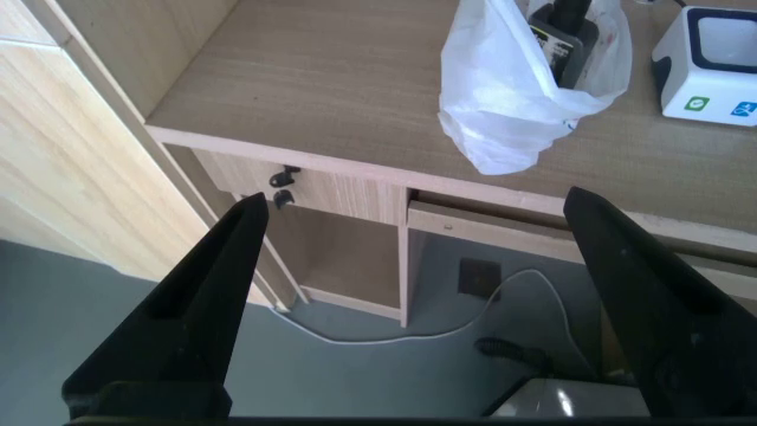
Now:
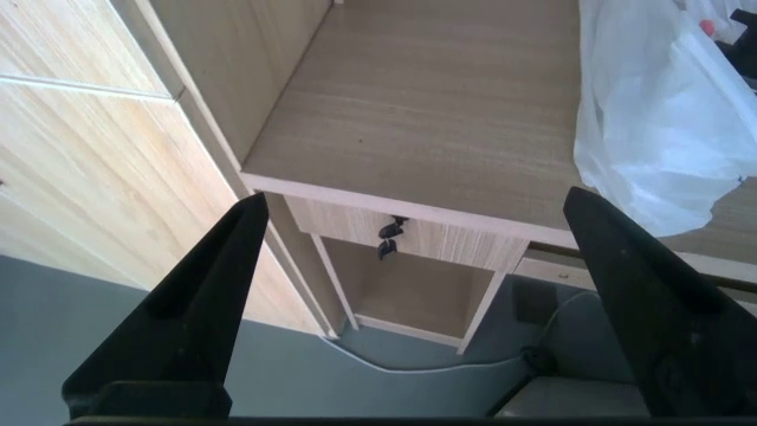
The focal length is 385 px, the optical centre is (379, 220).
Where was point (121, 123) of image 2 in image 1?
[24, 73]
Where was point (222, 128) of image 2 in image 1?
[120, 80]
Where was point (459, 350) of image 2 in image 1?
[402, 323]
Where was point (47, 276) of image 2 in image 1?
[13, 253]
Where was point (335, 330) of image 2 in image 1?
[284, 303]
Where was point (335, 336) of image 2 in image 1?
[284, 309]
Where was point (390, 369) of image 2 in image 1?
[337, 340]
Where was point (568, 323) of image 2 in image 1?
[508, 298]
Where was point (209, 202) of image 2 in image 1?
[125, 158]
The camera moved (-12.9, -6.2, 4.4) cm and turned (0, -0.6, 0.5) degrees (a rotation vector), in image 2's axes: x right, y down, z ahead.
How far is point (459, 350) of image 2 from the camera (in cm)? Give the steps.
Match in image 1: (402, 323)
Lens distortion: small
Corrected for the turn = (402, 323) rotated by (0, 0.6, -0.5) degrees = (407, 323)
Disparity in x = 407 − 459 = -52 px
Pixels from centre = 407 − 379 = 28 px
Depth = (focal length × move right − pixels from centre × move ahead) ÷ disparity = (385 × (-12.9) − 28 × 4.4) ÷ (-52) = (-4966.5 − 123.2) ÷ (-52) = -5089.7 ÷ (-52) = 97.9 cm
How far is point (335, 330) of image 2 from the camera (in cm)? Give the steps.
Match in image 1: (284, 303)
Lens distortion: small
Corrected for the turn = (284, 303) rotated by (0, 0.6, -0.5) degrees = (289, 304)
Disparity in x = 289 − 335 = -46 px
Pixels from centre = 289 − 379 = -90 px
Depth = (focal length × move right − pixels from centre × move ahead) ÷ disparity = (385 × (-12.9) − (-90) × 4.4) ÷ (-46) = (-4966.5 − (-396)) ÷ (-46) = -4570.5 ÷ (-46) = 99.4 cm
